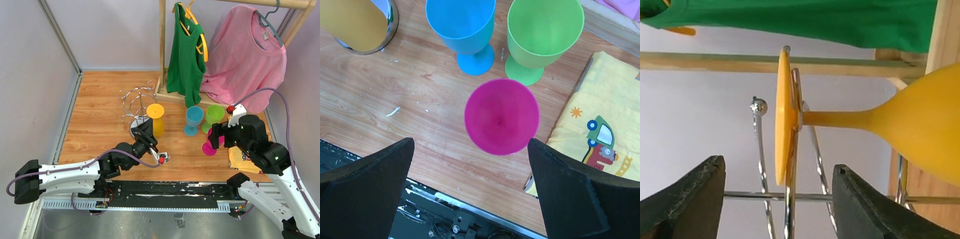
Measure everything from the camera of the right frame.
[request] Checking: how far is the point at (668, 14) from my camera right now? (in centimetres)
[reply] 55.1 centimetres.
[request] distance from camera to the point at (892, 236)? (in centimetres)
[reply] 7.3 centimetres.
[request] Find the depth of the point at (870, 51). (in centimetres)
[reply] 69.5 centimetres.
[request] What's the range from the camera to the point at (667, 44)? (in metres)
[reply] 0.659 metres.
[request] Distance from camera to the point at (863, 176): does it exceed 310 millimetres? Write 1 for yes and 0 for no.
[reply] 1
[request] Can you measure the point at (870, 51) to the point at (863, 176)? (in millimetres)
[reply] 253 millimetres.
